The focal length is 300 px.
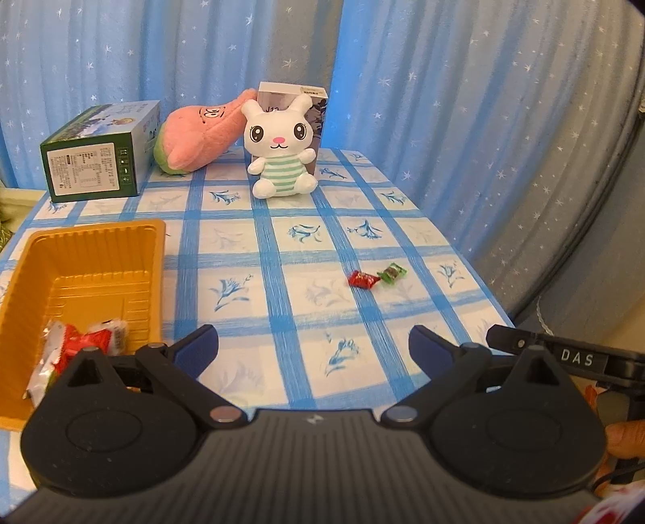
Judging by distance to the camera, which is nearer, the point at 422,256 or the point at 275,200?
the point at 422,256

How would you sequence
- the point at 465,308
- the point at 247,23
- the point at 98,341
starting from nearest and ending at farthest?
the point at 98,341 → the point at 465,308 → the point at 247,23

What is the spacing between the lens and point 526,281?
1.105m

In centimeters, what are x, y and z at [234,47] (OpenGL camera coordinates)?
(-21.3, 55.2, -64.2)

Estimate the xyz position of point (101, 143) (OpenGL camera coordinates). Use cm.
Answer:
(-36.6, 19.1, -39.5)

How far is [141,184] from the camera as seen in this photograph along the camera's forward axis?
19.63 inches

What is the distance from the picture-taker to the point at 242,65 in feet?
2.233

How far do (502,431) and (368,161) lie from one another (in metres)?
0.786

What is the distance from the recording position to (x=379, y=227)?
532 millimetres

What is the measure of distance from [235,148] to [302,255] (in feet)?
1.382

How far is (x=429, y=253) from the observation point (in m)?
0.504

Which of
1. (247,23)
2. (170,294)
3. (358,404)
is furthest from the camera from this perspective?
(247,23)

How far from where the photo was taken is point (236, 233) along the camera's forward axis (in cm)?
45.4

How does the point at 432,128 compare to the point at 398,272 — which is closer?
the point at 398,272

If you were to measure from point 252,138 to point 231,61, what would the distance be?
15.07 inches

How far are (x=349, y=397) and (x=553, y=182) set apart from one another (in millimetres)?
1133

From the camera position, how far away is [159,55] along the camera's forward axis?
0.615 m

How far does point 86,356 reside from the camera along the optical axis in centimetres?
7.2

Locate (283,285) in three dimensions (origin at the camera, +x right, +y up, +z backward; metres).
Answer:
(-0.041, -0.041, -0.394)

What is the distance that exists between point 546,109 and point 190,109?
1.043 metres

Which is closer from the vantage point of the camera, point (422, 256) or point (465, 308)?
point (465, 308)

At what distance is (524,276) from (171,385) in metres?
1.419

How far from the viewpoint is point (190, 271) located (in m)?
0.379
